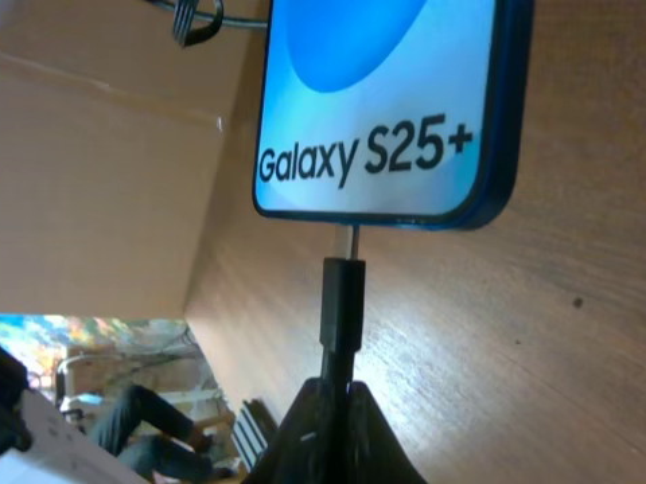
- How far back from the lens is point column 582, row 235?
- About 27.0 centimeters from the camera.
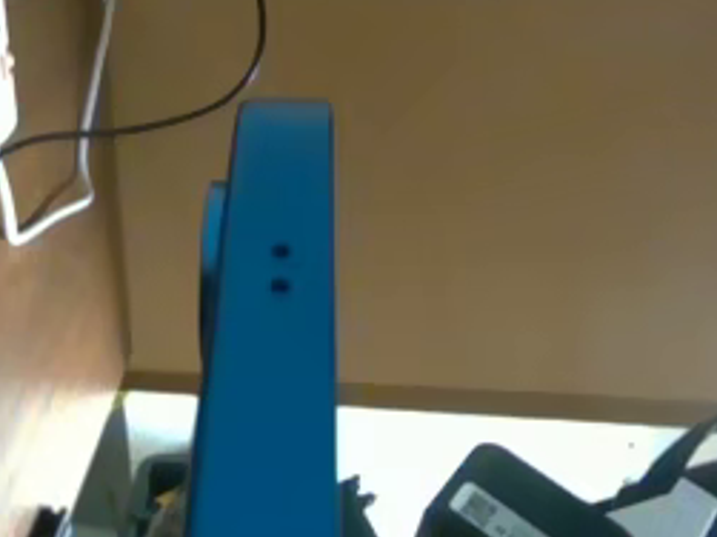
- How far back from the lens is point column 309, row 247?
- About 10.4 centimeters from the camera.
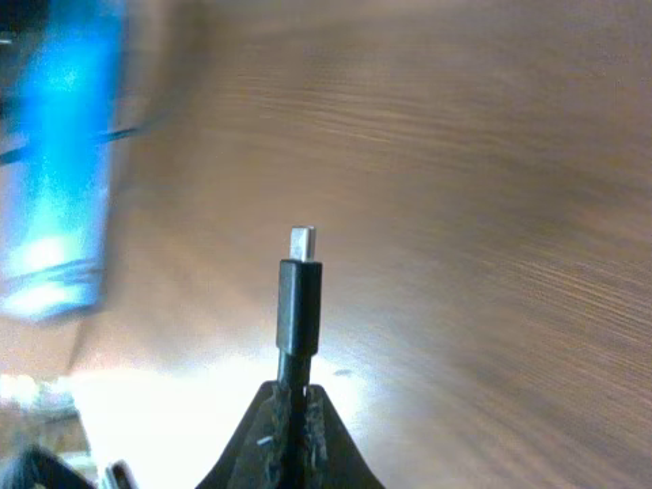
- How far back from the lens is point column 557, row 174?
- About 24.3 centimeters from the camera.
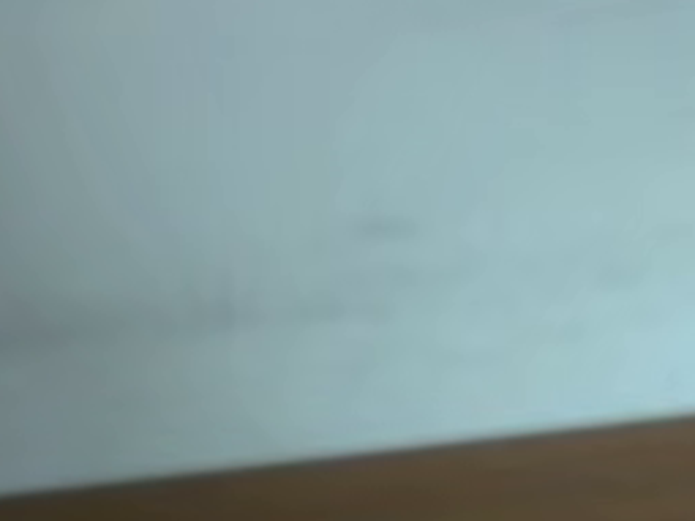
- How far back from the lens is point column 565, row 257?
- About 56.4 centimeters from the camera.
